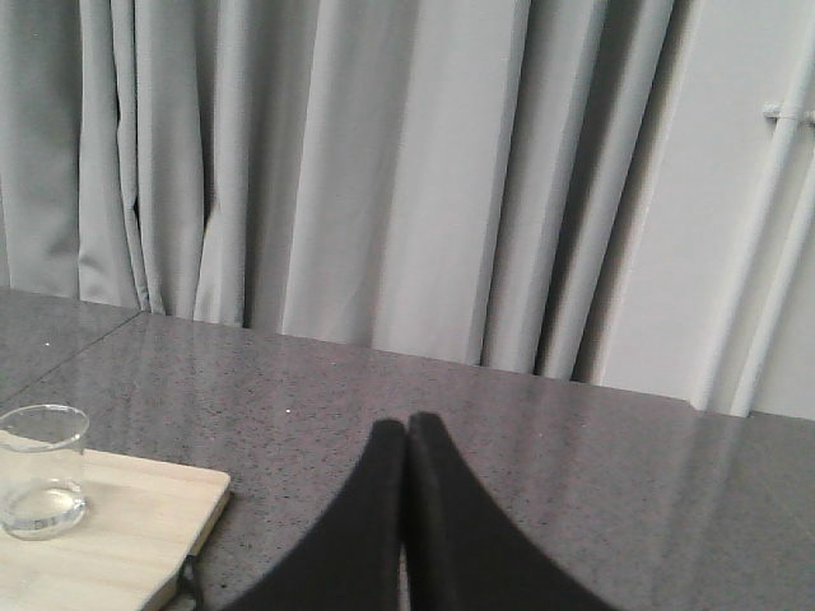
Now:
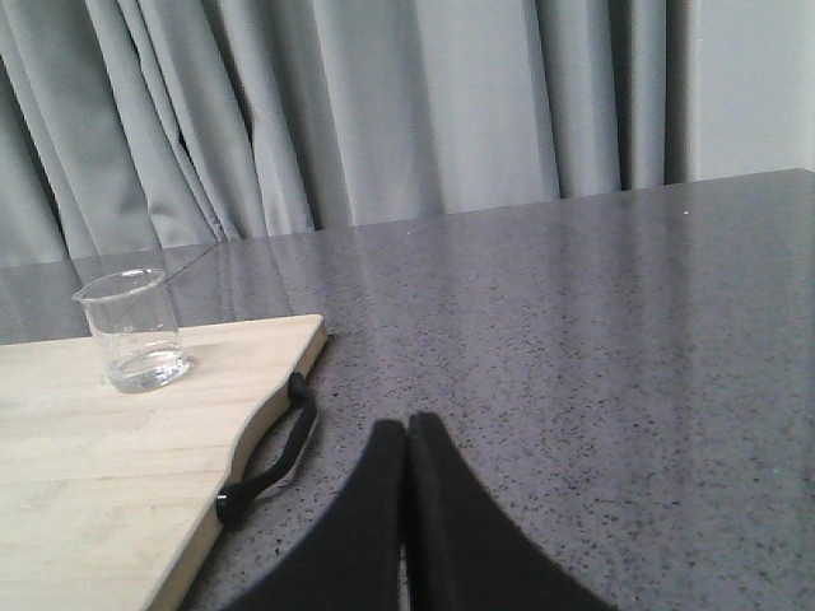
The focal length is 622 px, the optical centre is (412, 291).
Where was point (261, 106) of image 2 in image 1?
[227, 200]
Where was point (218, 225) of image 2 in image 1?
[145, 294]
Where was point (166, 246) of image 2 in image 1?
[84, 298]
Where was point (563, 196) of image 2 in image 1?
[482, 364]
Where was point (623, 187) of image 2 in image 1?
[535, 371]
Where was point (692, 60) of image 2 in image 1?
[620, 283]
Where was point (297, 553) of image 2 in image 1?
on the gripper
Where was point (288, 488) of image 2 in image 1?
out of view
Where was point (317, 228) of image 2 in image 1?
[245, 325]
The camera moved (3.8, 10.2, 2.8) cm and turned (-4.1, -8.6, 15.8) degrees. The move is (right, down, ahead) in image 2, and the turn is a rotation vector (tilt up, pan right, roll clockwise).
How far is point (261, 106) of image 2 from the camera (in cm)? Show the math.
Match in image 1: (227, 200)
Lens distortion: small
Corrected for the turn = (227, 200) rotated by (4.1, 8.6, -15.8) degrees = (299, 199)
Shift in y = 199 - 106 = 93 px
Pixels from centre = 199 - 291 = -92 px
Depth = (focal length × move down - pixels from centre × move ahead) / shift = (622 × 10.2 - (-92) × 2.8) / 93 = (6344.4 - (-257.6)) / 93 = 6602 / 93 = 71.0 cm
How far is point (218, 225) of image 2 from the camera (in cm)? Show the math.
Match in image 1: (145, 294)
Lens distortion: small
Corrected for the turn = (145, 294) rotated by (4.1, 8.6, -15.8) degrees = (253, 307)
Shift in y = 307 - 225 = 82 px
Pixels from centre = 307 - 291 = 16 px
Depth = (focal length × move down - pixels from centre × move ahead) / shift = (622 × 10.2 - 16 × 2.8) / 82 = (6344.4 - 44.8) / 82 = 6299.6 / 82 = 76.8 cm
